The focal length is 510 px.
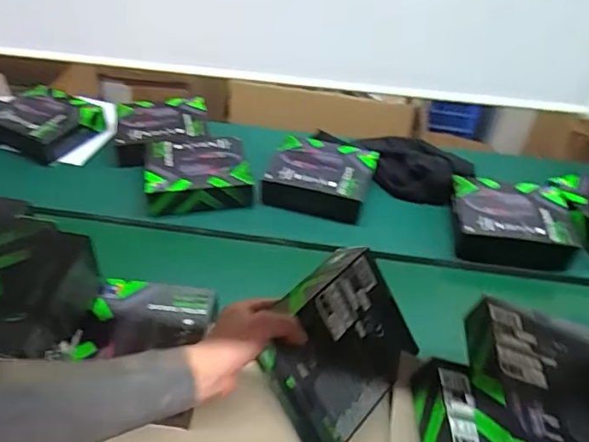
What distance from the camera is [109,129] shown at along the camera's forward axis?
107.3 cm

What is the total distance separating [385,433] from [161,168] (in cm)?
56.4

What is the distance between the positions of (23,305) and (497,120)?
1.557m

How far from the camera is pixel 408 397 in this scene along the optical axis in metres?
0.612

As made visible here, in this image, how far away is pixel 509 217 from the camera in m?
0.837

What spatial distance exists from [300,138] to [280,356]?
546mm

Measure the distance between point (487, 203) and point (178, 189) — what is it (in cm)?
52.0

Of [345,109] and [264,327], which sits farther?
[345,109]

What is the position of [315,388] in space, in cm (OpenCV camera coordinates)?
(2.2, 17.7, 53.9)

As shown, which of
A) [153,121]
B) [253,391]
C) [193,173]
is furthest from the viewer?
[153,121]

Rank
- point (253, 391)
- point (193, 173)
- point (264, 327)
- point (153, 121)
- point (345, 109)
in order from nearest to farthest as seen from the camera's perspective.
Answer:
point (264, 327)
point (253, 391)
point (193, 173)
point (153, 121)
point (345, 109)

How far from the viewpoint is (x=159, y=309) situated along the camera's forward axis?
694 mm

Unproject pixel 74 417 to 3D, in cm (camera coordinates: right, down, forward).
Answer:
(-17.8, 15.9, 40.9)

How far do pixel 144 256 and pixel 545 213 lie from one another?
2.268ft

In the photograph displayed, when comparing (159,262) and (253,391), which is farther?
(159,262)

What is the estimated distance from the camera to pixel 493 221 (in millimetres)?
827

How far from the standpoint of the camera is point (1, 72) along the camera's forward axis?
162.7 centimetres

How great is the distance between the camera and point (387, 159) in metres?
0.992

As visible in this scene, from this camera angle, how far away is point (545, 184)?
0.910m

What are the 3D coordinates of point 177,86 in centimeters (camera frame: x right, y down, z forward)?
(-38.3, -43.8, 166.6)

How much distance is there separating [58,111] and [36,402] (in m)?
0.744

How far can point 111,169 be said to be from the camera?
96.0cm

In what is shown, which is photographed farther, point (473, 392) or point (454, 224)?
point (454, 224)
